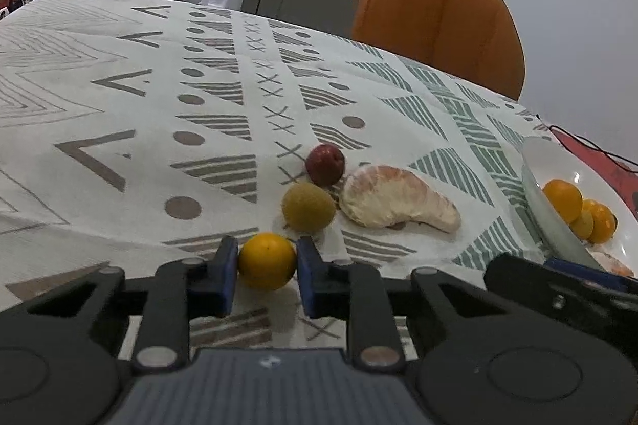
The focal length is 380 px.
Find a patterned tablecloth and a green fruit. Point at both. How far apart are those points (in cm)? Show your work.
Patterned tablecloth: pixel (79, 101), depth ≈ 22.4 cm
Green fruit: pixel (308, 208), depth ≈ 19.0 cm
Offset across the image ≈ 15.5 cm
Depth offset = 22.4 - 19.0 = 3.4 cm
Total distance = √(offset across the image² + depth offset²) = √(15.5² + 3.4²) = 15.9 cm
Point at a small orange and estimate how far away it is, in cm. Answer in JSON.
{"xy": [267, 260], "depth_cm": 12.9}
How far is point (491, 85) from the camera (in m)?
0.755
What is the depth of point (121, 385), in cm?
5.1
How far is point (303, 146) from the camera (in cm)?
24.8
